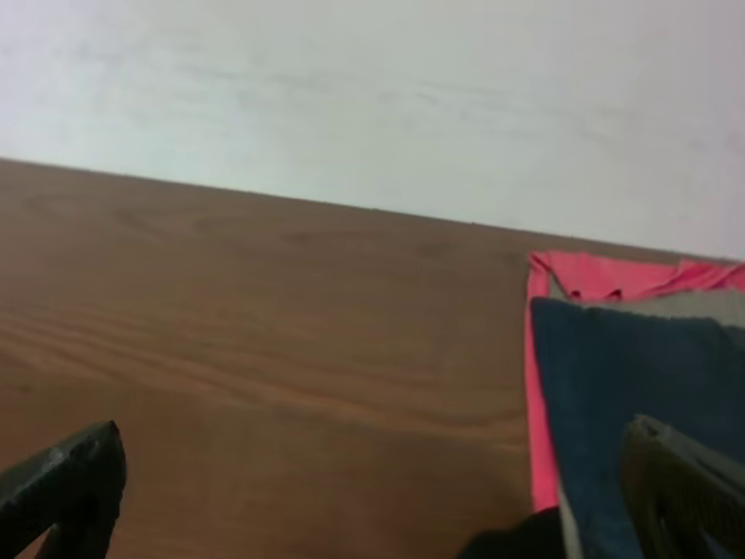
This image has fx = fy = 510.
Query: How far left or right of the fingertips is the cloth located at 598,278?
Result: 21.4 centimeters to the right
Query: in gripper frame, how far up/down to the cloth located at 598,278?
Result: 12.6 centimeters down
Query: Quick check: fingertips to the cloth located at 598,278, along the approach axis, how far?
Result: 35.9 centimeters
